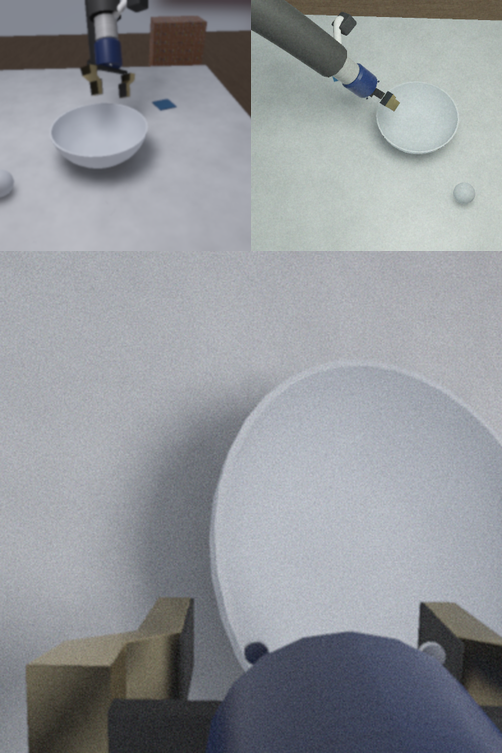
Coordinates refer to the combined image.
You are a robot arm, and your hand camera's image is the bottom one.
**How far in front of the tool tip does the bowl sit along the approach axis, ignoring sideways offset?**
Roughly 5.0 in

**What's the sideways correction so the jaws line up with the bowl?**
Right: 2.1 in

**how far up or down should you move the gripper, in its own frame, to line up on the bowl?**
Up: 0.5 in

